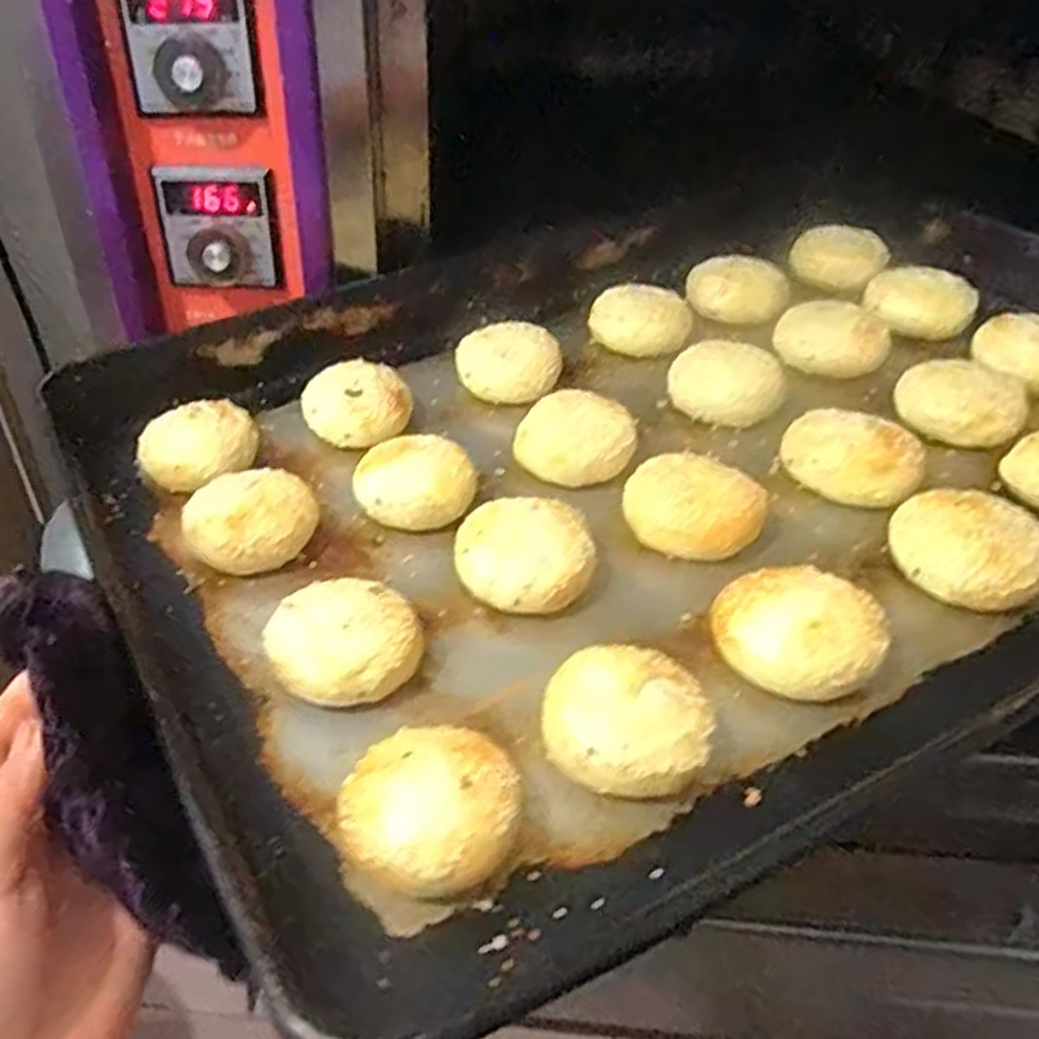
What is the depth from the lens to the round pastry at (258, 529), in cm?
43.1
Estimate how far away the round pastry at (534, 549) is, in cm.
39.9
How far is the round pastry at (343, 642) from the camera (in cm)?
36.3
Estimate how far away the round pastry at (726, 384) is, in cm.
50.0
